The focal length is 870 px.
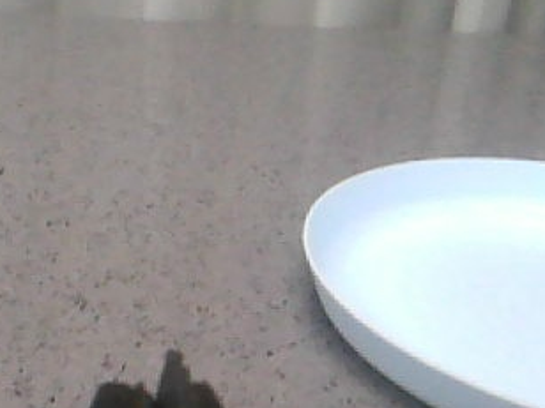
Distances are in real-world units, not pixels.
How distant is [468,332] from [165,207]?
13.5 centimetres

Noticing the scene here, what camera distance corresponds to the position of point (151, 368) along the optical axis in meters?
0.255

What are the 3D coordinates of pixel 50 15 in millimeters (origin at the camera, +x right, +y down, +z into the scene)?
(-177, -152, 688)

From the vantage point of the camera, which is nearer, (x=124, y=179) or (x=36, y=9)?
(x=124, y=179)

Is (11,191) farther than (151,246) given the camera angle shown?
Yes

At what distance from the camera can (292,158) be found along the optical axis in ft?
1.418

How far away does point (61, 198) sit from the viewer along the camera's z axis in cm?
36.0

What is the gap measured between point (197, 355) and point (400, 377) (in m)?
0.060

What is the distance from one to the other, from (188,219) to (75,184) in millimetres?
60

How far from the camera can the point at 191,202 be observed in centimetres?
37.1

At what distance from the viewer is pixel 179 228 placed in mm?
344

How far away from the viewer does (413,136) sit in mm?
477

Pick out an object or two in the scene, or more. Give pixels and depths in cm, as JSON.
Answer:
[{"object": "plate", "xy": [538, 308], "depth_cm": 31.3}]

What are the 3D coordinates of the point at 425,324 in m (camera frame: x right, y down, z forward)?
(0.050, 0.040, 0.295)

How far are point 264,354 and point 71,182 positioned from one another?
14.9 centimetres

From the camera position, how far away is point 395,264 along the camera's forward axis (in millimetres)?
332

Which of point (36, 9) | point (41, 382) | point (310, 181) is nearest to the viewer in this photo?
point (41, 382)

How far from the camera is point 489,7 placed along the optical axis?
711 millimetres
